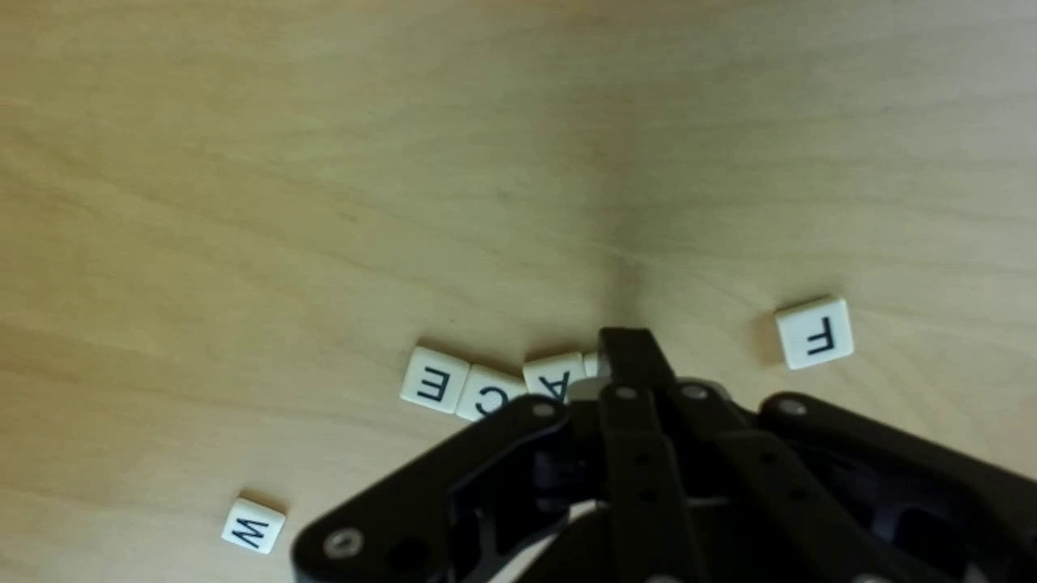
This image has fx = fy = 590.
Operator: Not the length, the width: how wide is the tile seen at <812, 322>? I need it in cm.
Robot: around 1.9 centimeters
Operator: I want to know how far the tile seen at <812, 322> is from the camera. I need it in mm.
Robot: around 171 millimeters
